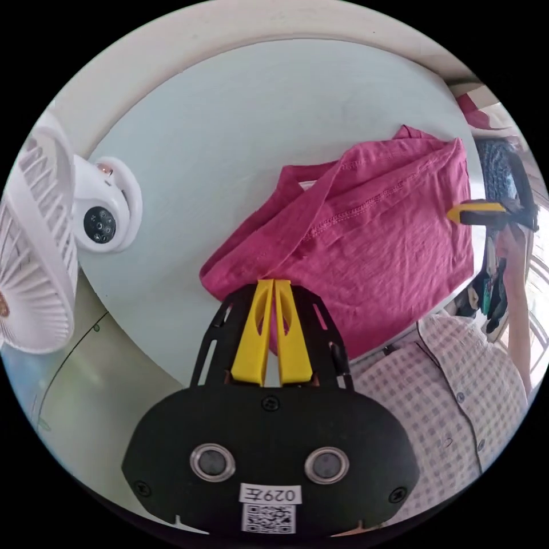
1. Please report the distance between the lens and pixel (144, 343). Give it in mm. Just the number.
275
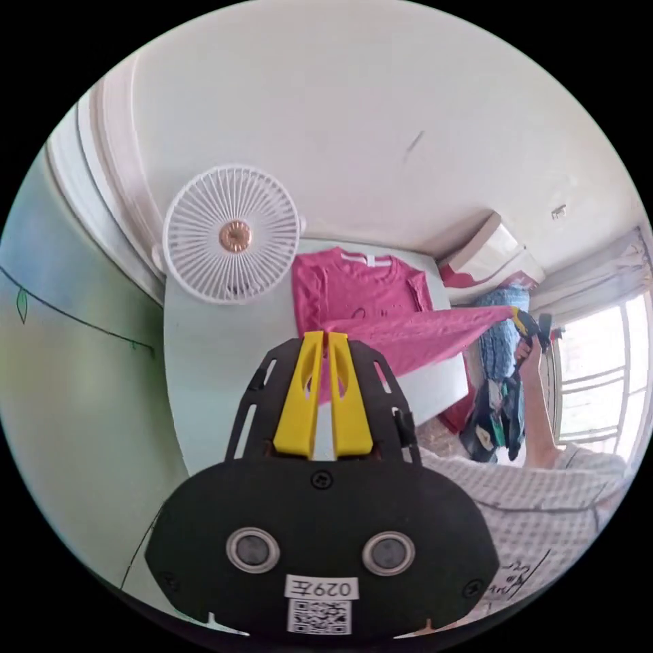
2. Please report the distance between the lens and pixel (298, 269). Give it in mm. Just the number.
469
